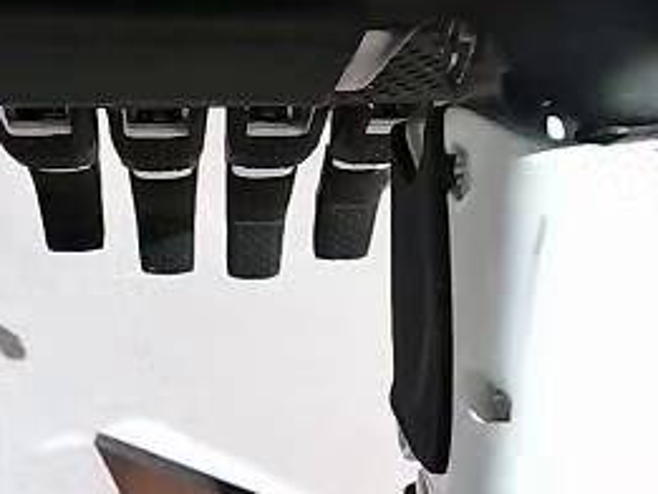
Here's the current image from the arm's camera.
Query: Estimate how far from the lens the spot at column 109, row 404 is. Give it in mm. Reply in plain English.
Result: I'd estimate 590 millimetres.
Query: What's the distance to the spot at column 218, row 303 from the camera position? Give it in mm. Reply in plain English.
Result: I'd say 665 millimetres.
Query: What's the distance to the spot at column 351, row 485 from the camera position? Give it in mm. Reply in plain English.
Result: I'd say 701 millimetres.
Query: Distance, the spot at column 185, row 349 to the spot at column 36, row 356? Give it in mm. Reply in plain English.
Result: It's about 121 millimetres.
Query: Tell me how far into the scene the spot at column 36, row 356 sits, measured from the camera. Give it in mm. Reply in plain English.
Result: Roughly 565 millimetres.
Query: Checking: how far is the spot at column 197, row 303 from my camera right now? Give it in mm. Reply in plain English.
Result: Somewhere near 655 millimetres.
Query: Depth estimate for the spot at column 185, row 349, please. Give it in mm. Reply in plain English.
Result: Roughly 638 millimetres.
